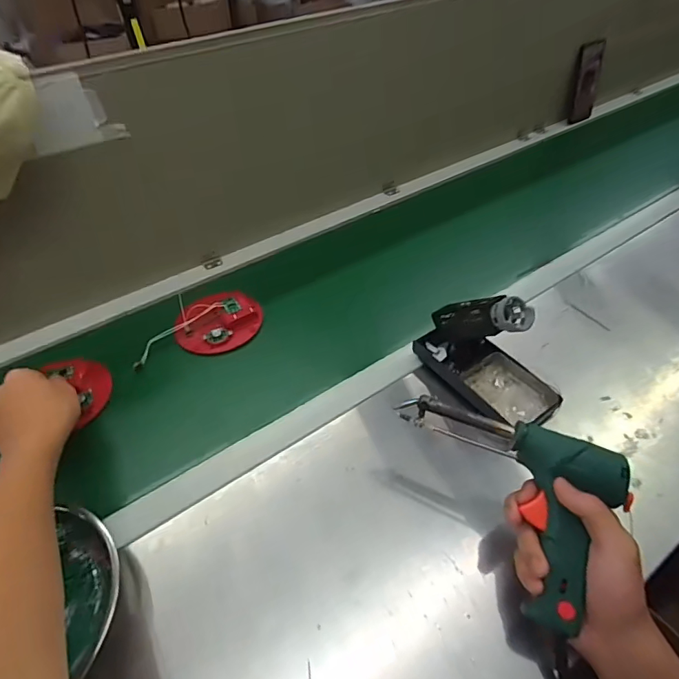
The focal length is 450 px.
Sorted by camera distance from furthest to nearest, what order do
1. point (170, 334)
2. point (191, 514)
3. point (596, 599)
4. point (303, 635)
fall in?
1. point (170, 334)
2. point (191, 514)
3. point (303, 635)
4. point (596, 599)

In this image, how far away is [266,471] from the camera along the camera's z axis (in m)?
0.47

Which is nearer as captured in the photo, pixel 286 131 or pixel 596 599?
pixel 596 599

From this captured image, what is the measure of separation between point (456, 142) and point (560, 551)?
89.0cm

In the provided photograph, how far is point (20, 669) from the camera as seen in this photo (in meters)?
0.26

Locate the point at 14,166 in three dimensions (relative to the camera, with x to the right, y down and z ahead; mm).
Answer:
(-374, -199, 515)

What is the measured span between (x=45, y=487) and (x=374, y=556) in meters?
0.29

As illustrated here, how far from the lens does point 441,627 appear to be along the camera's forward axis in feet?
1.21

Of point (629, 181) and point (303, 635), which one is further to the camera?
point (629, 181)

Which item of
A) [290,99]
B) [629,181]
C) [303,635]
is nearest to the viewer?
[303,635]

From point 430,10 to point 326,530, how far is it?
3.306 feet

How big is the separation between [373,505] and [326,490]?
49 millimetres

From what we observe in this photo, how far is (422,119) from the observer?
1.01 meters

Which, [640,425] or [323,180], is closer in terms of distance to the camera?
[640,425]

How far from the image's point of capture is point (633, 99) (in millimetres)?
1188

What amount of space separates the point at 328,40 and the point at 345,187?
318 millimetres

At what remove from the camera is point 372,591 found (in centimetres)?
38.9

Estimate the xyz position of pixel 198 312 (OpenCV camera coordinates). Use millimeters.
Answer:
(-198, -37, 629)

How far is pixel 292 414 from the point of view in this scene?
0.53 meters

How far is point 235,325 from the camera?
621 mm

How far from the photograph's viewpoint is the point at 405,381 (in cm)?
54.2

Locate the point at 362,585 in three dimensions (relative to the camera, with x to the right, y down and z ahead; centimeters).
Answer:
(2.0, 21.5, 39.3)

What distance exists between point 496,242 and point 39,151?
0.79 m
